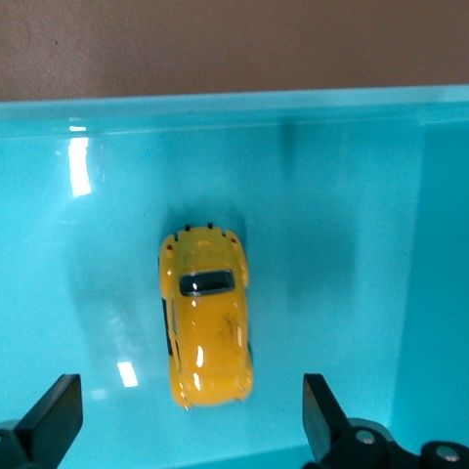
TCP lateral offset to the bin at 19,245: Left 3.5 inches
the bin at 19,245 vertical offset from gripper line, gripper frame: Up 2.2 inches
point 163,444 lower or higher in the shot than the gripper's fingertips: Lower
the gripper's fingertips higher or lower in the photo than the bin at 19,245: Lower
